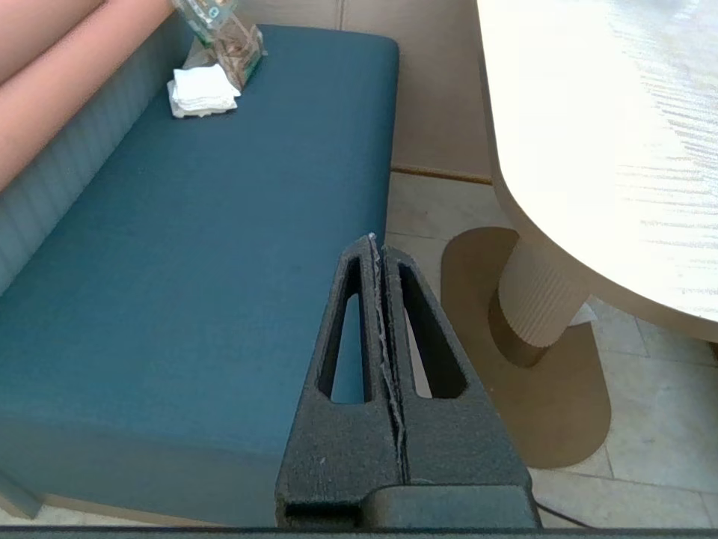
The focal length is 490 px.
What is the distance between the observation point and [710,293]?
1.193ft

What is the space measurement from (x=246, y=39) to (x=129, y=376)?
0.88 meters

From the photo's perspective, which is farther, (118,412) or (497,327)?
(497,327)

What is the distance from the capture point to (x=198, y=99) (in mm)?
1037

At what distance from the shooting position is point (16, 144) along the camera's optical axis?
593 millimetres

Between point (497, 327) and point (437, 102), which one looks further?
point (437, 102)

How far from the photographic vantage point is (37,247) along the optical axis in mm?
759

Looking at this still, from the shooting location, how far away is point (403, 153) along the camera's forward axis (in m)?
1.83

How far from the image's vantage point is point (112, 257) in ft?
2.45

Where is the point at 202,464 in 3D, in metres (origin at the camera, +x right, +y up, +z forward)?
(-0.197, -0.245, 0.599)

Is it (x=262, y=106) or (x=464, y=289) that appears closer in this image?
(x=262, y=106)

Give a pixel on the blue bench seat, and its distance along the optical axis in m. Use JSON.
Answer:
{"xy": [186, 262], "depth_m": 0.753}

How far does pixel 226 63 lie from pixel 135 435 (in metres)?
0.87

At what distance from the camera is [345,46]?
1.36 meters

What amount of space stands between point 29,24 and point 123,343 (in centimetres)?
43.1

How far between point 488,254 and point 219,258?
982 millimetres

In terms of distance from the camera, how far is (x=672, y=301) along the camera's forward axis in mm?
354

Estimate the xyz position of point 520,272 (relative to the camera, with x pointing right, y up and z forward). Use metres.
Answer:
(0.361, -0.008, 1.121)
